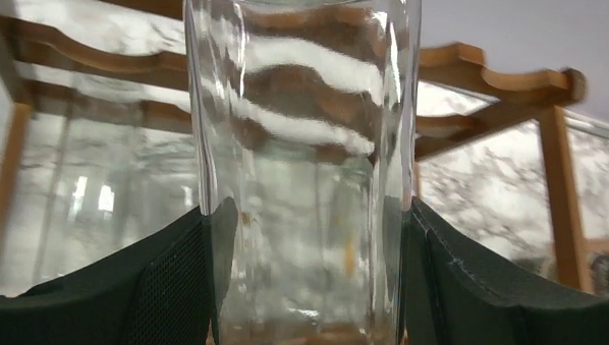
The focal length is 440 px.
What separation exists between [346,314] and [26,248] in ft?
1.272

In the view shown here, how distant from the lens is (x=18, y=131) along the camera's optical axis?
39.8 centimetres

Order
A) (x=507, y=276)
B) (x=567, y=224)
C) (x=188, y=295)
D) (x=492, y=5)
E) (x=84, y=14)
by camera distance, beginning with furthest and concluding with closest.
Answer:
(x=492, y=5) → (x=84, y=14) → (x=567, y=224) → (x=188, y=295) → (x=507, y=276)

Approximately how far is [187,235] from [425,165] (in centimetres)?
53.6

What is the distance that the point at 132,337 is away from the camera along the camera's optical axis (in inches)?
2.85

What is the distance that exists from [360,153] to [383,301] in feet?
0.126

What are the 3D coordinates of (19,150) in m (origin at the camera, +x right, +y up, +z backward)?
(-0.250, 0.020, -0.401)

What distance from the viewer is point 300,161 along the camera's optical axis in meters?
0.101

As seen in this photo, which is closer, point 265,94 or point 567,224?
point 265,94

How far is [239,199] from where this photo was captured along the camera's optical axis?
0.342 ft

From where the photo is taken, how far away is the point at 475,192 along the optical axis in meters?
0.631

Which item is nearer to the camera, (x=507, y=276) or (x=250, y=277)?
(x=507, y=276)

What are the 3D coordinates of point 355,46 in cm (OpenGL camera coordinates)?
(1.1, 2.7, -9.4)

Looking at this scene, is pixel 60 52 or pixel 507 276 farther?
pixel 60 52

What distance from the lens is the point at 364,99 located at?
9.8 cm

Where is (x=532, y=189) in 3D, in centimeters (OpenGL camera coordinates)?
(36.4, -2.8, -68.2)

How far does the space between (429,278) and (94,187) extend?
1.319 ft

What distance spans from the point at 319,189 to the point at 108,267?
4.6 cm

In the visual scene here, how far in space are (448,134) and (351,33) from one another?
0.392 metres

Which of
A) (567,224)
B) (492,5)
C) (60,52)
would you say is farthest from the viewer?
(492,5)

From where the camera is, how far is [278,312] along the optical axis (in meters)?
0.110

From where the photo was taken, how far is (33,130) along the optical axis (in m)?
0.412

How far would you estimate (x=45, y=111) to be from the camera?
0.414m
